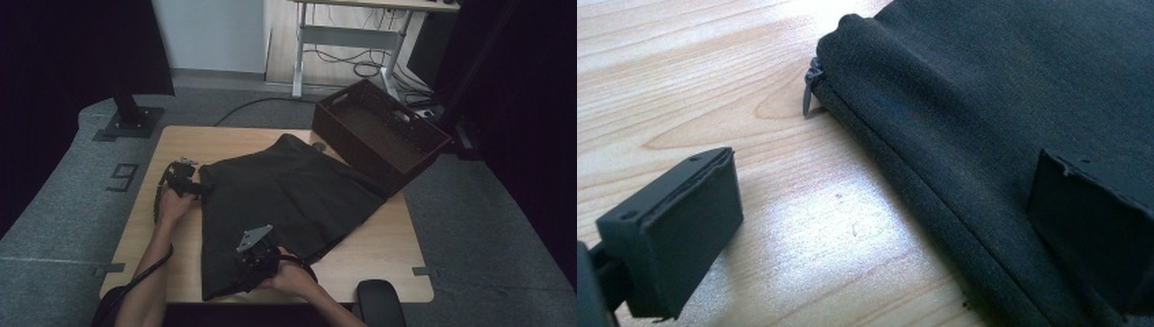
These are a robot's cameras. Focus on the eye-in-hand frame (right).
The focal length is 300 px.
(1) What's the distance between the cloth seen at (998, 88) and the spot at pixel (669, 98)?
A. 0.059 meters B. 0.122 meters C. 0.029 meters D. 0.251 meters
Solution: B. 0.122 meters
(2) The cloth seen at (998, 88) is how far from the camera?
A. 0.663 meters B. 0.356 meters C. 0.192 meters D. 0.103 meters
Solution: D. 0.103 meters
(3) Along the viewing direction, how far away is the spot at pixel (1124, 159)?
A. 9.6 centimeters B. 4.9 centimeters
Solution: A. 9.6 centimeters
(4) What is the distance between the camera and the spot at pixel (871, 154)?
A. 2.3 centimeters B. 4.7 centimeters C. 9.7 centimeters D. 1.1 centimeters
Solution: C. 9.7 centimeters
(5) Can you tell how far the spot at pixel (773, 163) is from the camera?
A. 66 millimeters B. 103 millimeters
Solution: B. 103 millimeters
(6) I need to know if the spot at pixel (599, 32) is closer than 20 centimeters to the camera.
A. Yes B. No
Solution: A. Yes
